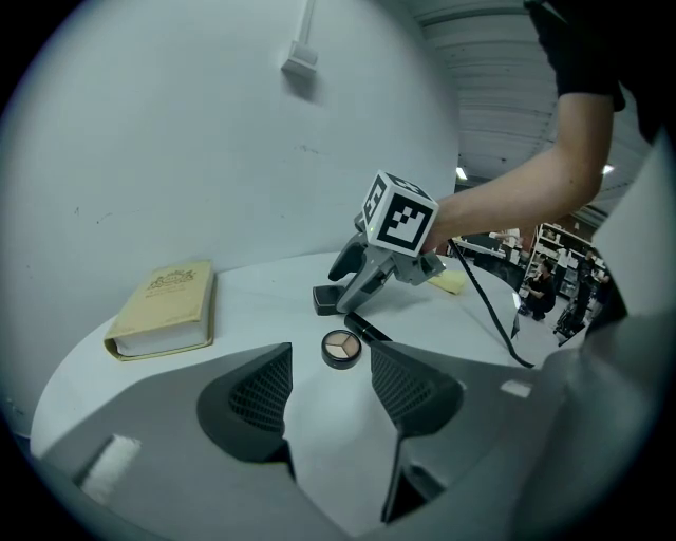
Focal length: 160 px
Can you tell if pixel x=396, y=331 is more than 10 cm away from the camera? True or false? true
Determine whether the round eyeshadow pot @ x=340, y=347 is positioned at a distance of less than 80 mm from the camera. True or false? false
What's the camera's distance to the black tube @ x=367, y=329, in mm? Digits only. 206
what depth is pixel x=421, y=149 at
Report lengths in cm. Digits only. 75.1
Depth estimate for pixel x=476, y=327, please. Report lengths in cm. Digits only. 22.7
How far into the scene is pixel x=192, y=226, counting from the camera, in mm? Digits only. 280
